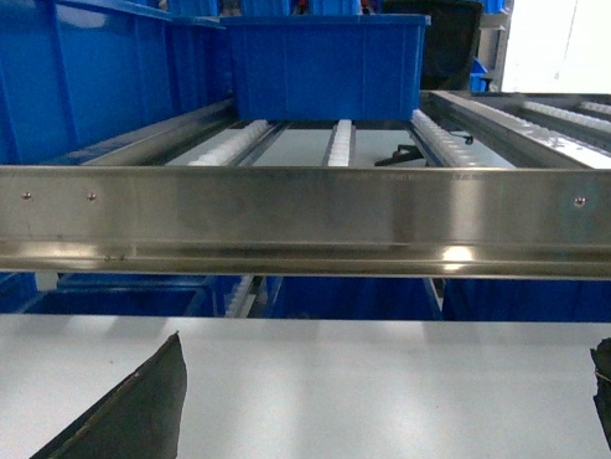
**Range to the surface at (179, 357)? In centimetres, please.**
10.2 cm

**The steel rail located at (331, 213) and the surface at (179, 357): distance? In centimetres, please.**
31.6 cm

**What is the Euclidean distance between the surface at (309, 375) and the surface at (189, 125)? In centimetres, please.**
42.9 cm

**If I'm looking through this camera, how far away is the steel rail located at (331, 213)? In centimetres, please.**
41.3 cm

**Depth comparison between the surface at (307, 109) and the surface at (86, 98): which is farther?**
the surface at (307, 109)

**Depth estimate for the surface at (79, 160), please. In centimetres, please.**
51.6 cm

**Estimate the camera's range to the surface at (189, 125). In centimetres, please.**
72.5 cm

